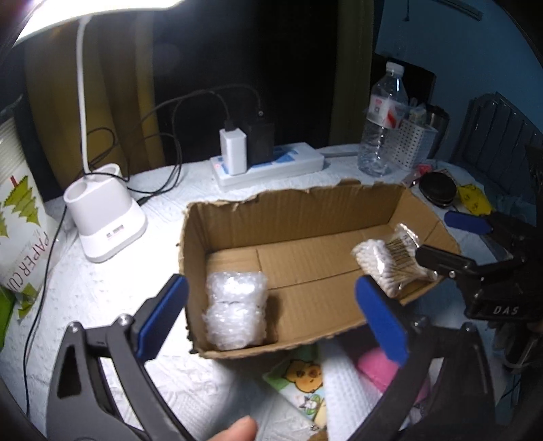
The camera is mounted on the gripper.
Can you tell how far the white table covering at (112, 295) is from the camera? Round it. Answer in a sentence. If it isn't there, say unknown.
It's about 0.16 m away.
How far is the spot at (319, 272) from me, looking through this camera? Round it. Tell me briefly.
Approximately 0.21 m.
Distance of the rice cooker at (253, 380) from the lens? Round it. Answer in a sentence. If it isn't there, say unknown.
unknown
